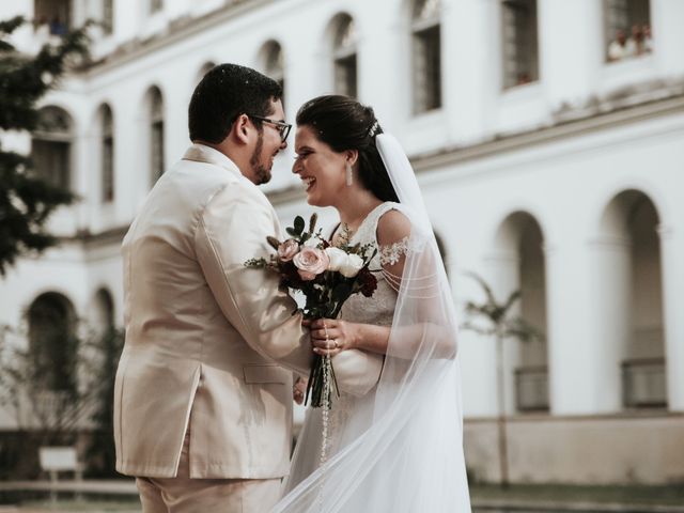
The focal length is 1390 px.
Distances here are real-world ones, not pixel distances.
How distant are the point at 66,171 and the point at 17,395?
9420 millimetres

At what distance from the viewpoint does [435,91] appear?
26.1 m

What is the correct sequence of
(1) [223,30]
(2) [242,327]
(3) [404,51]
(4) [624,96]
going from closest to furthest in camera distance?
(2) [242,327]
(4) [624,96]
(3) [404,51]
(1) [223,30]

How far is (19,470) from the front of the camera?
1070 inches

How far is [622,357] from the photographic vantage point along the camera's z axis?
2188cm

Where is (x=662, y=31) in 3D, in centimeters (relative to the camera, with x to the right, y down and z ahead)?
(475, -334, 2069)

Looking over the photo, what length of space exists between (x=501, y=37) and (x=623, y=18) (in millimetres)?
2480

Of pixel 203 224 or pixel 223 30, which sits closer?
pixel 203 224

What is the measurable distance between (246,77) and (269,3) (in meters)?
25.7

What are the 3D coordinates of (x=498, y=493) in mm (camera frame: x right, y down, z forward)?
(2214, 3347, 19703)

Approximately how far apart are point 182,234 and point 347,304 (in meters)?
1.01

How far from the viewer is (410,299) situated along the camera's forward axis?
4797 millimetres

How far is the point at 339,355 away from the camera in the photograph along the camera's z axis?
4.31 metres

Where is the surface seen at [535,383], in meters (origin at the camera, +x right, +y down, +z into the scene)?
(3.33, 2.18, 23.94)

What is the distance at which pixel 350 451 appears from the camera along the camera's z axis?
4766 millimetres

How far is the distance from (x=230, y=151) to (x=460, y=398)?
1.37 metres

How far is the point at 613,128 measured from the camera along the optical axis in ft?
70.2

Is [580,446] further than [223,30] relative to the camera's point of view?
No

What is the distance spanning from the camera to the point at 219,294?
4059 millimetres

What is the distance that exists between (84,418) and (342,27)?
10.6m

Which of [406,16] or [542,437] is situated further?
[406,16]

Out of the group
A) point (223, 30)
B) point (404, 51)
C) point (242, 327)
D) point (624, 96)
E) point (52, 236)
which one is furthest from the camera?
point (223, 30)

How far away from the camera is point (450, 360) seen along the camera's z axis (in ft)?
16.0
